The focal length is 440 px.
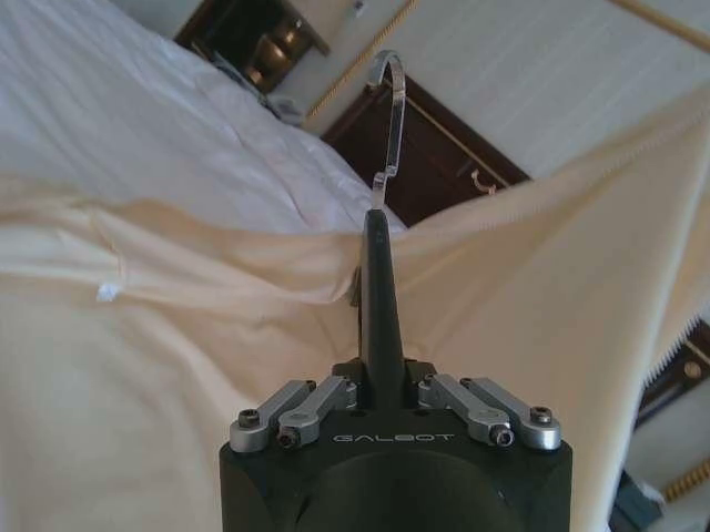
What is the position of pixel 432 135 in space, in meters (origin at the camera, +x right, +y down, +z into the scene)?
(0.357, -0.649, 2.079)

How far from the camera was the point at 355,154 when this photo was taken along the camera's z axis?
2.27 meters

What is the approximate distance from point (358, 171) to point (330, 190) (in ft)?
3.48

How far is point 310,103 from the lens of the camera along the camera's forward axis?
253.7 centimetres

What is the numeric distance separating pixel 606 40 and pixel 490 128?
57.3 cm

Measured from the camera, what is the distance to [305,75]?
8.530 ft

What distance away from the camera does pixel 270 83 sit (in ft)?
8.19

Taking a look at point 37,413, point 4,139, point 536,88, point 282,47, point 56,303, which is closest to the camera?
point 37,413

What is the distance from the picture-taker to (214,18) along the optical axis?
325.0 cm

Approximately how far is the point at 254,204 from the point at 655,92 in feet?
5.79

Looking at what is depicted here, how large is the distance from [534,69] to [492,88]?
19.3 cm

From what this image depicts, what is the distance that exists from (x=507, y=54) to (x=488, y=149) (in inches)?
19.65

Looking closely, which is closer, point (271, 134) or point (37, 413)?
point (37, 413)

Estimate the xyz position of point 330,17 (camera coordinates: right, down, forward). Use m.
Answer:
(-0.141, -1.332, 2.268)

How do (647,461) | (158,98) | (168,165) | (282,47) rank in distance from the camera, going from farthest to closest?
(282,47)
(647,461)
(158,98)
(168,165)

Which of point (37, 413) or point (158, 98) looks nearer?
point (37, 413)

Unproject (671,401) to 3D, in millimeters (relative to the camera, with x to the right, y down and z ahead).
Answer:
(1067, 441, 1471)

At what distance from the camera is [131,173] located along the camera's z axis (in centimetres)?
52.3

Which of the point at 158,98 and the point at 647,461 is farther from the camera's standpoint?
the point at 647,461

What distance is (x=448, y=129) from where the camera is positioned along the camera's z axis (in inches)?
80.24

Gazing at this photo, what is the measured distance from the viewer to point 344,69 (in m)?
2.46

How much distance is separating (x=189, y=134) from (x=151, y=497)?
0.73m

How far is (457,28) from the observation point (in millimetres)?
2183
